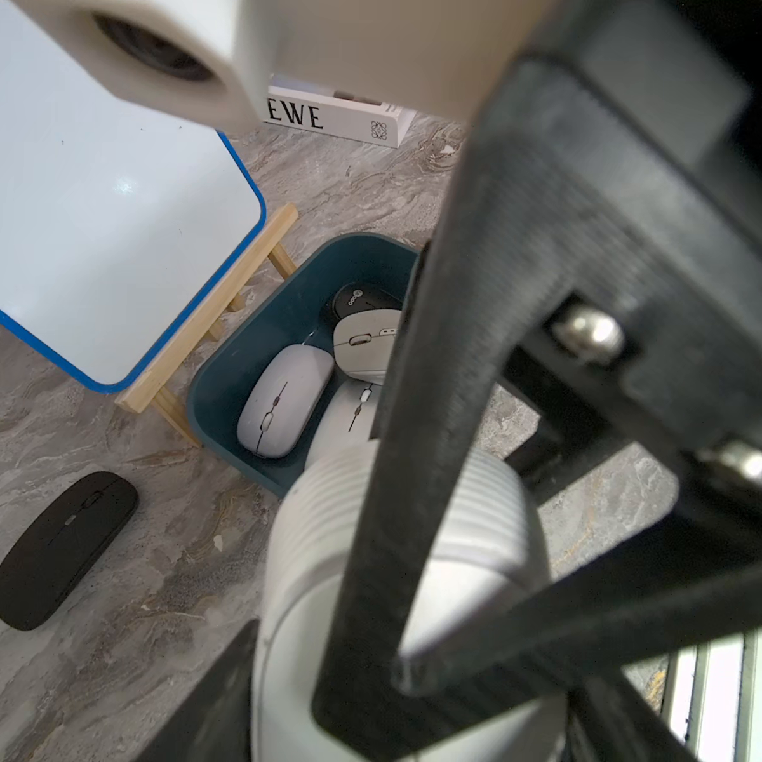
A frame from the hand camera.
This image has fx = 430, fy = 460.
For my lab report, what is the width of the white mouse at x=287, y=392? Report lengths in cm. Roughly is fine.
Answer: A gripper closing on the white mouse at x=287, y=392 needs an opening of about 6 cm.
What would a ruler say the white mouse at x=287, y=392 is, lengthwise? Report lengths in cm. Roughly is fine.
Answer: In the real world, the longest dimension of the white mouse at x=287, y=392 is about 10 cm.
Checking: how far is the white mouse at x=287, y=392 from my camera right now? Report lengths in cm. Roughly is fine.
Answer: The photo places the white mouse at x=287, y=392 at a depth of 37 cm.
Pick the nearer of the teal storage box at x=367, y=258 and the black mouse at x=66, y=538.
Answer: Looking at the teal storage box at x=367, y=258 and the black mouse at x=66, y=538, the camera sits closer to the black mouse.
